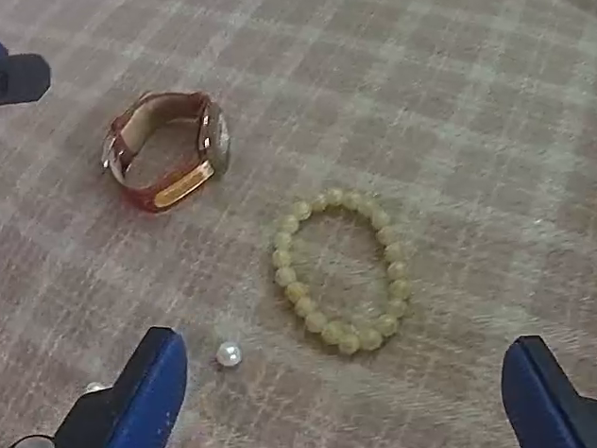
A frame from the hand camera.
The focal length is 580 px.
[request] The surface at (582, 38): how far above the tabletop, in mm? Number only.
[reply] 0
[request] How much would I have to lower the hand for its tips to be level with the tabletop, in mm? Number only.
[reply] 73
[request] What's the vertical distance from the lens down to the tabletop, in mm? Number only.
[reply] 199
